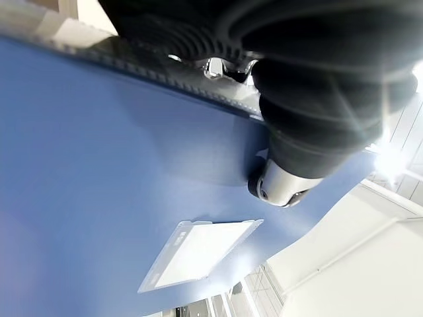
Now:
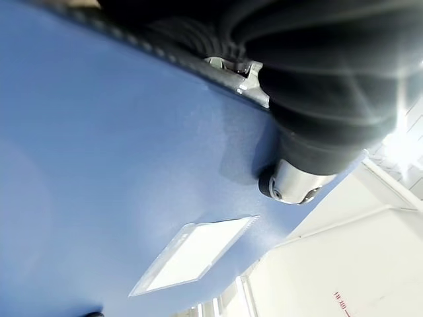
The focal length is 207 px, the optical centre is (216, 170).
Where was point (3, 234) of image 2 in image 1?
out of view
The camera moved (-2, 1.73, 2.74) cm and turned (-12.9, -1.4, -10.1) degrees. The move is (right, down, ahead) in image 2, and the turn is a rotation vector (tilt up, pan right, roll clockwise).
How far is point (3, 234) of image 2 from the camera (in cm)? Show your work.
In image 1: out of view, so can't triangulate
Estimated depth: about 8.5 cm
